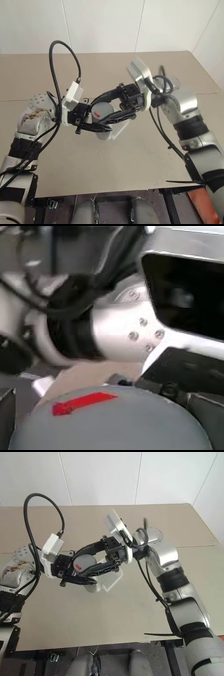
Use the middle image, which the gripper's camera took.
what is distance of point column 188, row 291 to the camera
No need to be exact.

It's 5in away.

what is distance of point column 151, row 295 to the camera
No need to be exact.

It's 5in away.

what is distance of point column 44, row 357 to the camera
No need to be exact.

It's 12in away.

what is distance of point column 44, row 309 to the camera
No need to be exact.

It's 10in away.

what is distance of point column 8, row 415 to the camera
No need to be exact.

It's 4in away.

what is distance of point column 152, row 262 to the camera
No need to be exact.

It's 4in away.

